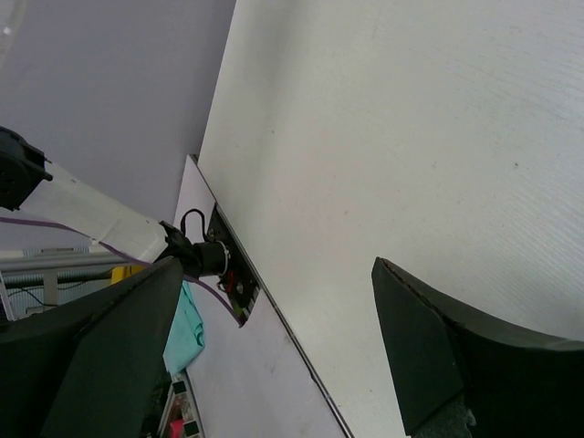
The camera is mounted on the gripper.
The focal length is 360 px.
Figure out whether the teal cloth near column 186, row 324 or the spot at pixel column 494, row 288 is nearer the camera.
the spot at pixel column 494, row 288
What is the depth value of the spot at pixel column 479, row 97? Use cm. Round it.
29 cm
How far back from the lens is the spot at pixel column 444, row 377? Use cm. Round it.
8 cm
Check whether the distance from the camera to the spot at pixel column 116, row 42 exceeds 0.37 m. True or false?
true
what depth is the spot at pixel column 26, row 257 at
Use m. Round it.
0.80 m
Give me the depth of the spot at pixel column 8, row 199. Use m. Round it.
0.40 m
